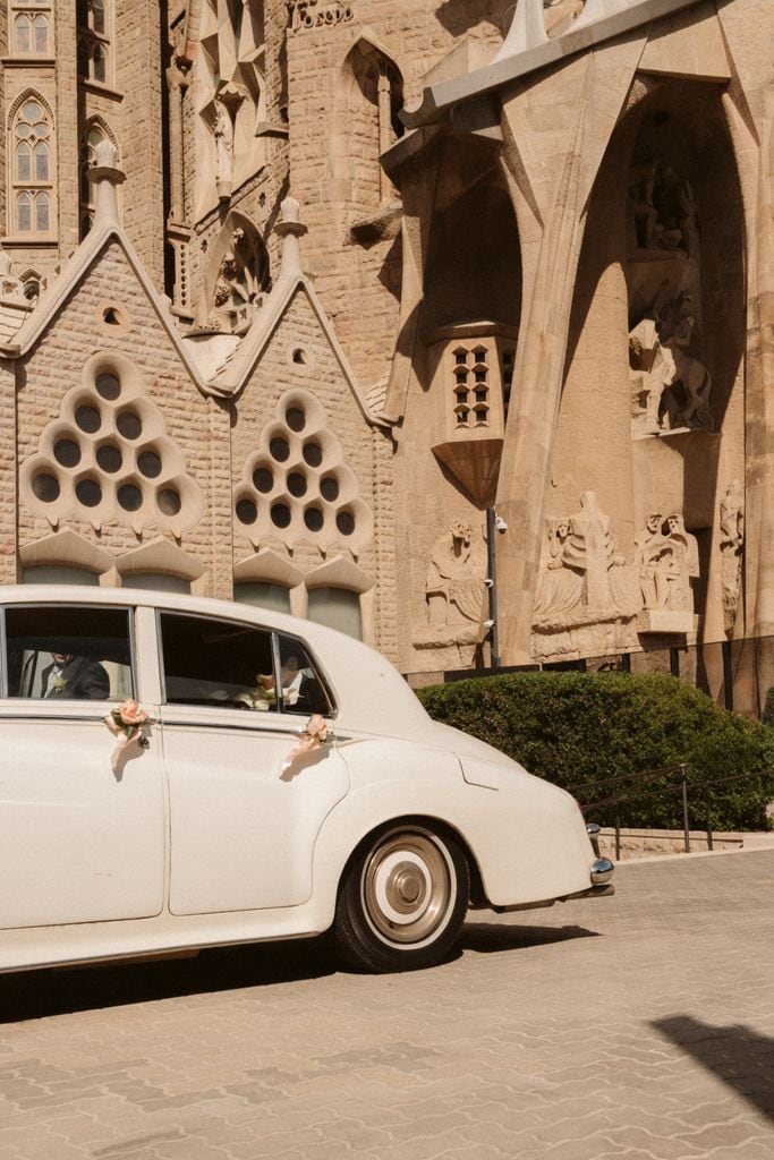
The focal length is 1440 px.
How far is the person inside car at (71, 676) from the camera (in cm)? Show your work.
Edge pixels: (42, 676), (109, 676)
True size ≈ 27.0 cm
Size in the image = 109 - 42 = 67 px
Distance from the camera = focal length · true size / size in the image = 1440 · 27.0 / 67 = 580.3 cm
